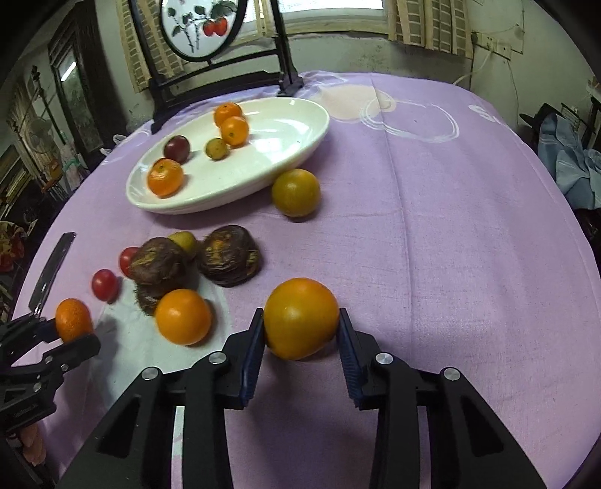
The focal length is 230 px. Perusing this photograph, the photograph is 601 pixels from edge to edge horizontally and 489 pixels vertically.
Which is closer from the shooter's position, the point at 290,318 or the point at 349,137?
the point at 290,318

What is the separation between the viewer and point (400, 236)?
158mm

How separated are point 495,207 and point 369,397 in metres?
0.206

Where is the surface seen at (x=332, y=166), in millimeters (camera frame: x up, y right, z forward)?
(89, 31, 217)

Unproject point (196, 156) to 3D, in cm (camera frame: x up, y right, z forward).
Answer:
(13.5, -14.2, 26.9)

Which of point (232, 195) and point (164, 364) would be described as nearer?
point (164, 364)

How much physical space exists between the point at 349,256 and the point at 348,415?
0.101 meters

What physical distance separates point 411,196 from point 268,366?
17.0 centimetres

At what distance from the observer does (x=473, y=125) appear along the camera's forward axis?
23.8cm

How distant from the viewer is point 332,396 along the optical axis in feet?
0.349

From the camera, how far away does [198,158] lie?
0.263m

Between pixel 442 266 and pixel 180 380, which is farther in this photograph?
pixel 442 266

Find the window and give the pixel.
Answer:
[331,5]

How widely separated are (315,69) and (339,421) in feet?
3.799

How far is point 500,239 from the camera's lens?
0.138 metres

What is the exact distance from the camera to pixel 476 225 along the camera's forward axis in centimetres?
15.0

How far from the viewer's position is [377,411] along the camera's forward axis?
97mm

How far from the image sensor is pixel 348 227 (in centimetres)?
17.0
